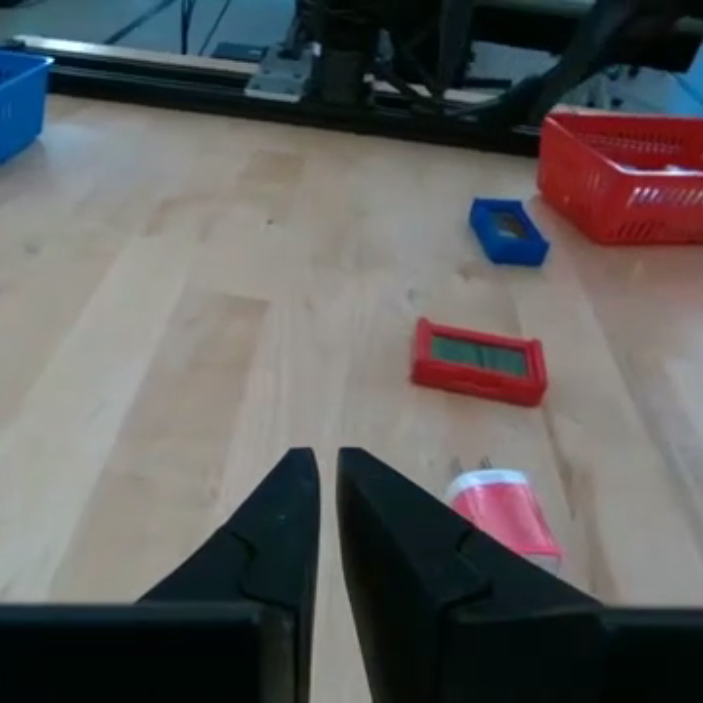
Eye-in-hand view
**If you ran np.flipud on the photo, which side would the small blue case at pixel (514,250) appear on, right or left?**
right

**Where should a highlight box go to cover the small blue case at pixel (514,250), left or right?**
right

